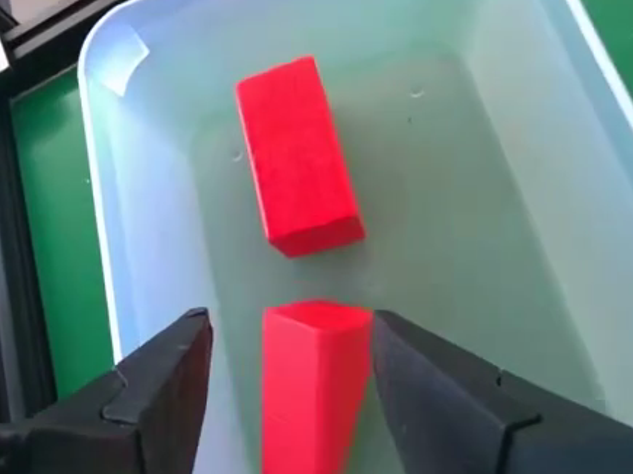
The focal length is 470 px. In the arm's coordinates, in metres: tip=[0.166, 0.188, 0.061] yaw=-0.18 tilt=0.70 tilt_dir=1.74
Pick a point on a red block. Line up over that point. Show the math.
Red block: at (316, 381)
Spot straight below the gripper: (314, 343)
Gap right in the picture ≈ 0.000 m
Gap up in the picture ≈ -0.010 m
Picture right, in the arm's axes = (cos(yaw), sin(yaw)) = (cos(-0.18), sin(-0.18)) = (0.984, -0.179)
Picture up, in the arm's axes = (-sin(yaw), cos(yaw)) = (0.179, 0.984)
Move = gap right × picture right + gap up × picture up = 0.000 × (0.984, -0.179) + (-0.010) × (0.179, 0.984) = (-0.002, -0.010) m
Target = tip + move = (0.166, 0.188) + (-0.002, -0.010) = (0.164, 0.178) m
Length of the move = √((-0.002)² + (-0.010)²) = 0.010 m
Lined up already (within 0.02 m)? 0.010 < 0.02, so yes
